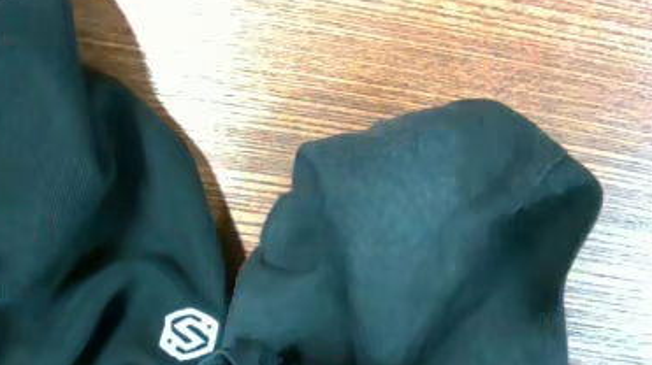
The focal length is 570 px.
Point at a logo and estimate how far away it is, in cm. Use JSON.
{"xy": [187, 339], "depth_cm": 18.0}
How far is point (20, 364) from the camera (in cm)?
17.1
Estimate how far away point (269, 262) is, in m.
0.182
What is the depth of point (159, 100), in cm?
18.6
